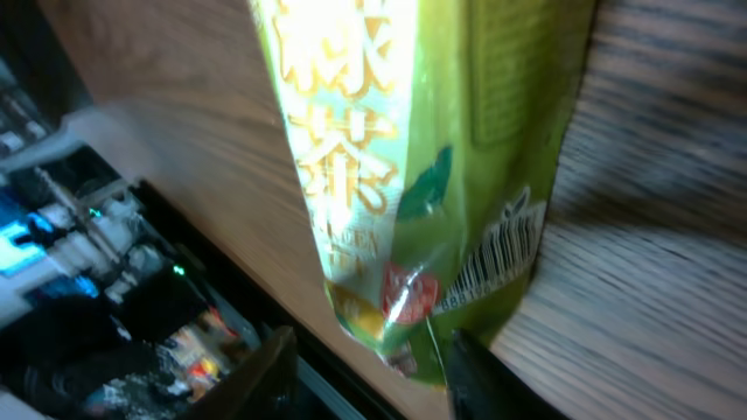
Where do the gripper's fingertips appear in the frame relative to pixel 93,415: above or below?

Above.

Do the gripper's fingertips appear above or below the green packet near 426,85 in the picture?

Below.

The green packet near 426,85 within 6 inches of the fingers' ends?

Yes.

